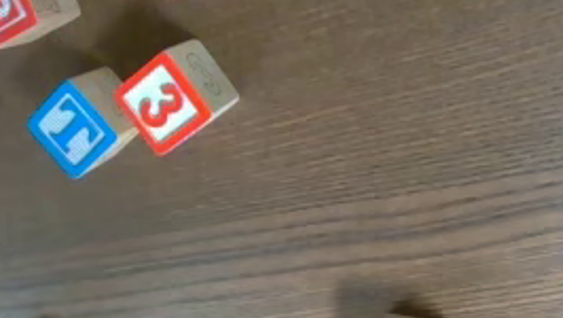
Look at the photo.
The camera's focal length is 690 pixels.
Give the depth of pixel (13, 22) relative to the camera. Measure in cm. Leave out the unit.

26.6

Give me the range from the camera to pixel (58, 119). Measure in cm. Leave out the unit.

27.4

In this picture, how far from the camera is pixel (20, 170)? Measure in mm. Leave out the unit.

326

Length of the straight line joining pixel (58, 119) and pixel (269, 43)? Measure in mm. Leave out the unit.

89

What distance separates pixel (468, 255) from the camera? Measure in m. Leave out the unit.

0.276

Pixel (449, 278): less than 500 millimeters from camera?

Yep.

